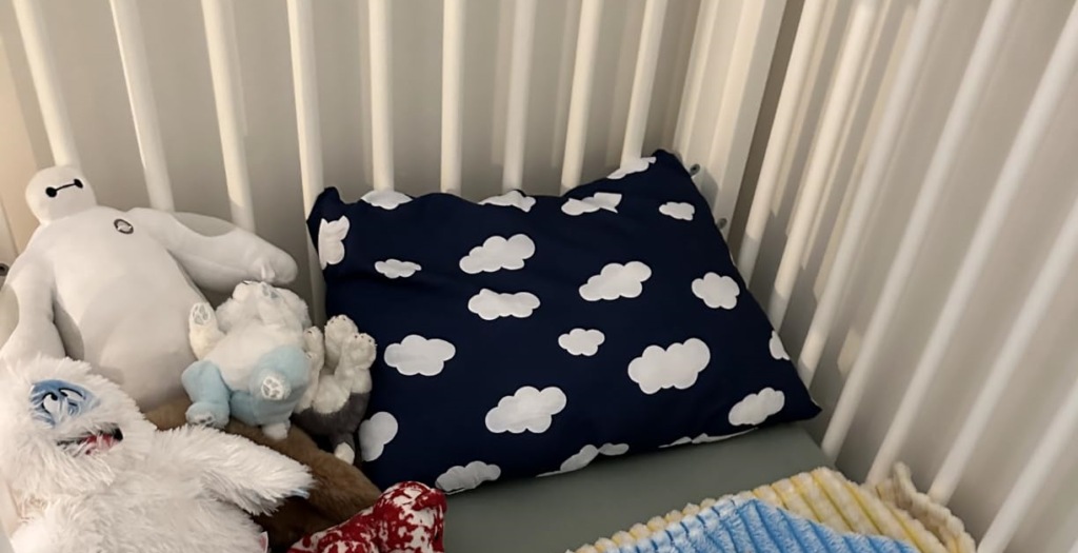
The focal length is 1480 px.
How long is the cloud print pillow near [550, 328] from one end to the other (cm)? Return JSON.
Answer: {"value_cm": 46}
